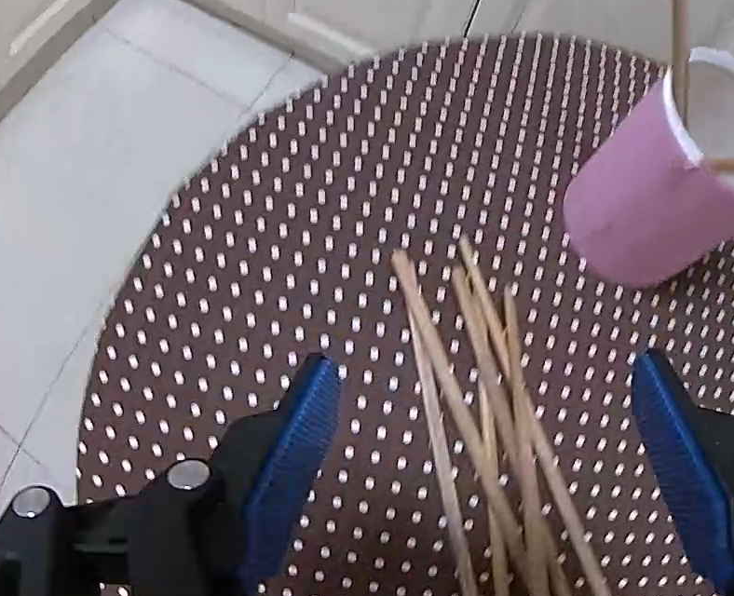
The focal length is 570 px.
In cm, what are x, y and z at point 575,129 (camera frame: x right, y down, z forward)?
(12.2, -9.9, 31.2)

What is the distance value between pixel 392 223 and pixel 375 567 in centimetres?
16.2

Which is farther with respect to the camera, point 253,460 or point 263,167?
point 263,167

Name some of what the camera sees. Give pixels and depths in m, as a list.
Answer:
- loose chopsticks [536, 548]: 0.233 m
- tabletop [315, 237]: 0.274 m
- pink cup [659, 200]: 0.216 m

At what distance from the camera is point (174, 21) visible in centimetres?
111.9

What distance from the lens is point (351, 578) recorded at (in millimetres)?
227

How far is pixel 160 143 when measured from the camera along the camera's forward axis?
3.376 ft

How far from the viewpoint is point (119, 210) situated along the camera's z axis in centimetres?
97.9

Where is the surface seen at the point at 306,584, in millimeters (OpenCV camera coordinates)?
(-31, 122, 224)

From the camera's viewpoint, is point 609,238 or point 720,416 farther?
point 609,238

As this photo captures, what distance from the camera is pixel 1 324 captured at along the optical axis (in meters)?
0.893

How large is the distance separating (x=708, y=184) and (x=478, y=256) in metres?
0.120

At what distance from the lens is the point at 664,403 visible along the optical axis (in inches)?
3.55

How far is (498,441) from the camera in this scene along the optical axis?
0.252 meters

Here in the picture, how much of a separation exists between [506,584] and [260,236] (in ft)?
0.638

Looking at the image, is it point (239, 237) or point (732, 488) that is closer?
point (732, 488)

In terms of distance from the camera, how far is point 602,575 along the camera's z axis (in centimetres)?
23.3

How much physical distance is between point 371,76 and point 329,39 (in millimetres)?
785
